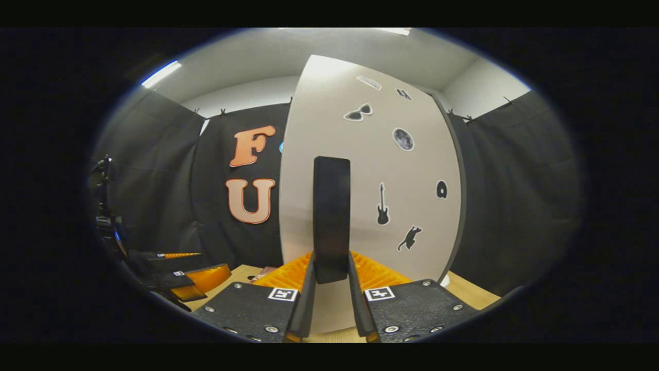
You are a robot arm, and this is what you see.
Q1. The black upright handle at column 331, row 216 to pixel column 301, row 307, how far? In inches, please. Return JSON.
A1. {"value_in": 3.6}

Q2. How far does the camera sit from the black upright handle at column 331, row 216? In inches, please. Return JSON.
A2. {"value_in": 5.3}

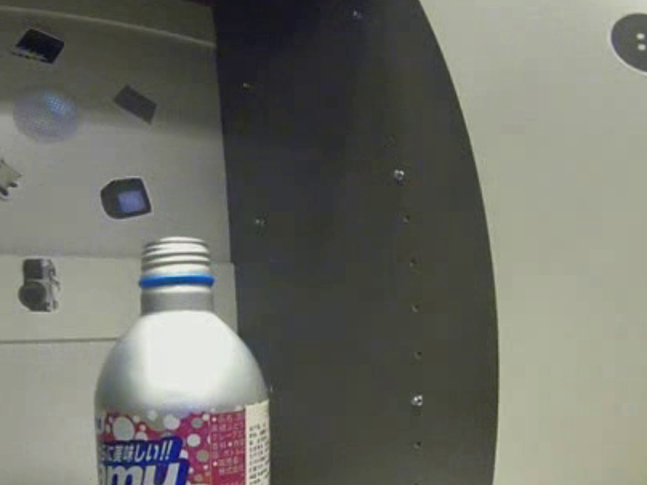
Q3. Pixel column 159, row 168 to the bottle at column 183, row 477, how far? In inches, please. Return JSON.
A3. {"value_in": 14.8}

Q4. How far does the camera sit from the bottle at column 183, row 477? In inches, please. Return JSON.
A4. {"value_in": 5.7}

